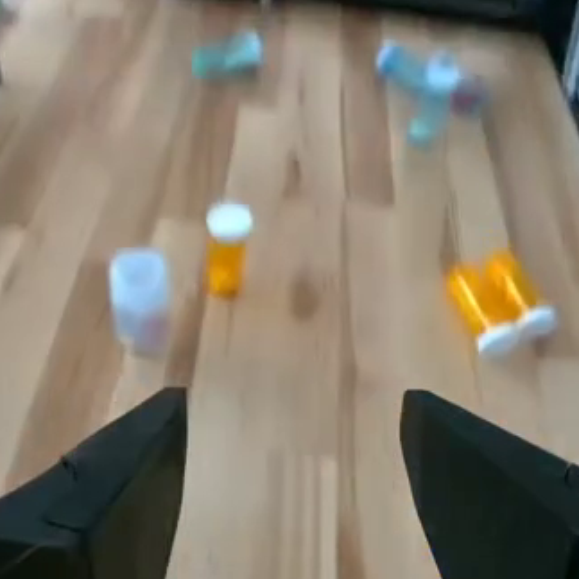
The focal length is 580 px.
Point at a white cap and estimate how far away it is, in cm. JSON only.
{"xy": [226, 219], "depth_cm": 34.1}
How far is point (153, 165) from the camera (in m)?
0.448
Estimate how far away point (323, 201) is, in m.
0.446
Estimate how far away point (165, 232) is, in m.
0.410
